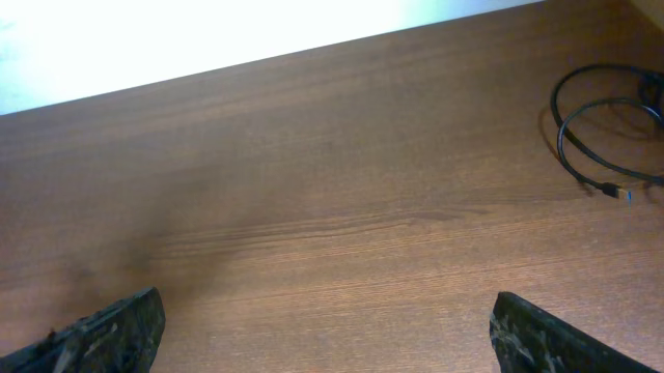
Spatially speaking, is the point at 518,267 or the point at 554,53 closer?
the point at 518,267

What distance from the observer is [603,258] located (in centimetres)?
38.9

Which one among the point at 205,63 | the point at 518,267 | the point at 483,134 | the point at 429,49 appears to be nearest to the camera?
the point at 518,267

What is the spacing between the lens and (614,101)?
49.9 cm

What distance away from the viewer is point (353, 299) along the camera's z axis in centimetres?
41.4

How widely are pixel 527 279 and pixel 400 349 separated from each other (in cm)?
17.0

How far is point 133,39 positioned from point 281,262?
0.530 m

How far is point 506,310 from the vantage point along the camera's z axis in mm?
87

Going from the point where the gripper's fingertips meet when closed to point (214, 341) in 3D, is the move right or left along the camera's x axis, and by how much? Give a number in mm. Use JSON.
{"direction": "left", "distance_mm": 142}

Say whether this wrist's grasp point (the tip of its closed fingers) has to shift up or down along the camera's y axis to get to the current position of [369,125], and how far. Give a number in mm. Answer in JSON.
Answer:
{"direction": "up", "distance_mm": 134}

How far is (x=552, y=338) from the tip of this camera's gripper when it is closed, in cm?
5.3

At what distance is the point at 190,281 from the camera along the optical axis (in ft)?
1.522

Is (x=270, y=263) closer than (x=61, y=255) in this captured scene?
Yes

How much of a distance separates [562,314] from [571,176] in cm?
18.8

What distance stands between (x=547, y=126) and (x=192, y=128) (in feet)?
1.947

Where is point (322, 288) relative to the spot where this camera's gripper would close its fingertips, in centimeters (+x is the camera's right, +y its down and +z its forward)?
(-0.9, 9.6, 33.2)

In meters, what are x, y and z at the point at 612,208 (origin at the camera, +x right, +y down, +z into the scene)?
(0.355, 0.029, 0.417)

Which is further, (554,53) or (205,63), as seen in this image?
(205,63)

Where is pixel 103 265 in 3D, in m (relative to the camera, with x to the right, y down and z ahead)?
(-0.339, 0.120, 0.501)

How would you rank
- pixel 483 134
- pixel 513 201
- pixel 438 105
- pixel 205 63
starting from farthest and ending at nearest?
pixel 205 63 → pixel 438 105 → pixel 483 134 → pixel 513 201

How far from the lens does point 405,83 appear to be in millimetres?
594

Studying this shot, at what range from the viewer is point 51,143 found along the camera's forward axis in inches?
26.58

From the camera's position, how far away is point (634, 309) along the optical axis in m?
0.358

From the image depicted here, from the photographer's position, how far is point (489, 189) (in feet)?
1.510

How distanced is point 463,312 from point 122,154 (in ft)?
2.035

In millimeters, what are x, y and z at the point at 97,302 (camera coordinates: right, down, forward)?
(-328, 165, 471)

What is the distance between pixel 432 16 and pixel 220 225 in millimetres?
559
